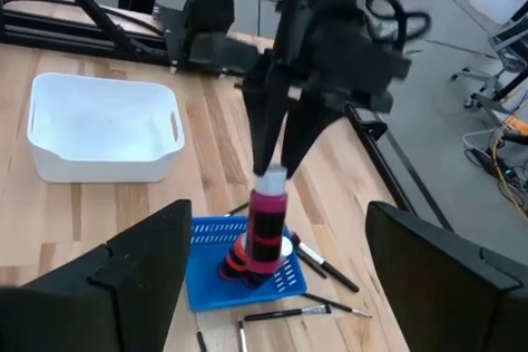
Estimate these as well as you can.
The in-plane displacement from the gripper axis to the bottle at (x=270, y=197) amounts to 0.9 cm to the right and 8.6 cm down.
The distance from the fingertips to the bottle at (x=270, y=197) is 19.7 cm.
